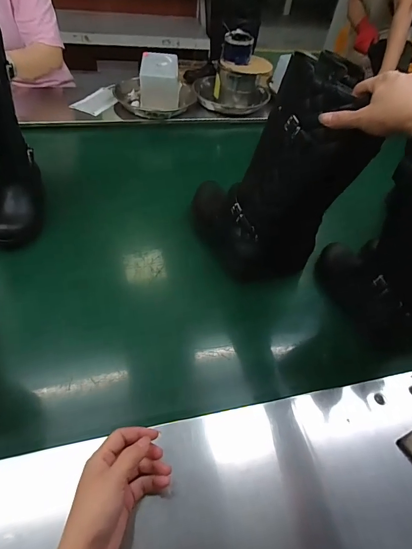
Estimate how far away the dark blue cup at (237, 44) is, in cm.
100.2
